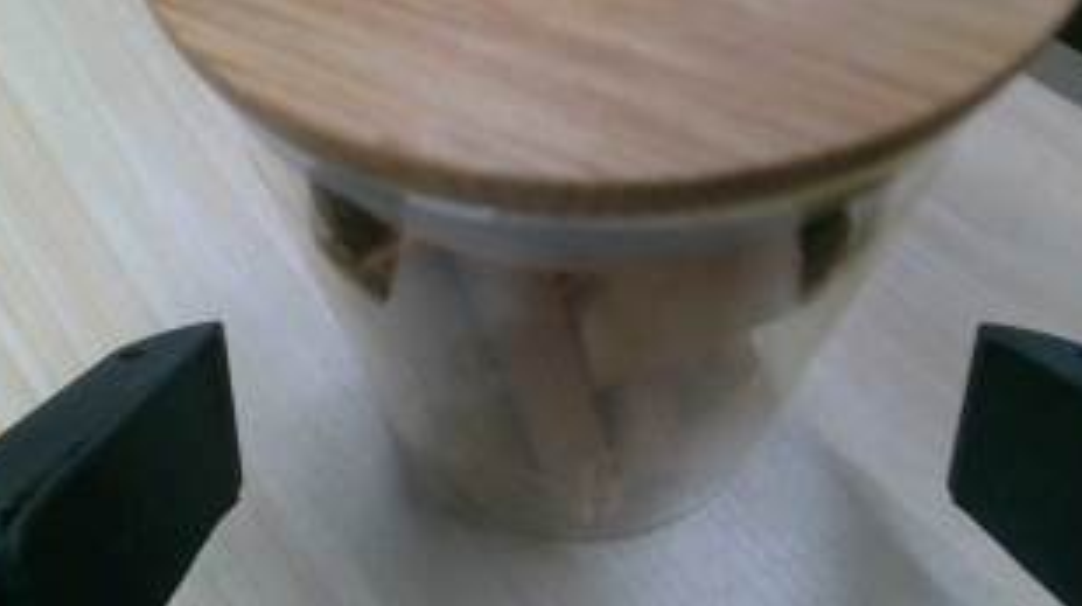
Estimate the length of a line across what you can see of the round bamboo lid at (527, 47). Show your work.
True span ≈ 4.8 cm
Edge pixels: (180, 47), (1034, 47)
Span in pixels = 1034 − 180 = 854 px
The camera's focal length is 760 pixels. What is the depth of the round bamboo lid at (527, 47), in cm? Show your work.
Depth = focal length × true span ÷ span in pixels = 760 × 4.8 ÷ 854 = 4.3 cm
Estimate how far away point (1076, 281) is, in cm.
12.9
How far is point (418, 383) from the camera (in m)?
0.08
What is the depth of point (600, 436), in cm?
8.1
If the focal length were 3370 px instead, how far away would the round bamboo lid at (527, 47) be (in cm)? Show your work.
Depth = focal length × true span ÷ span in pixels = 3370 × 4.8 ÷ 854 = 18.9 cm
